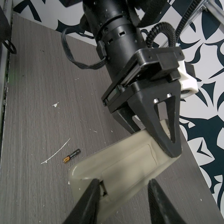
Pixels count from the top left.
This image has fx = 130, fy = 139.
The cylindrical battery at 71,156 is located 0.25 metres from the end effector's fingertips.
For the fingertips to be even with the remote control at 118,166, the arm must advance 0.02 metres.
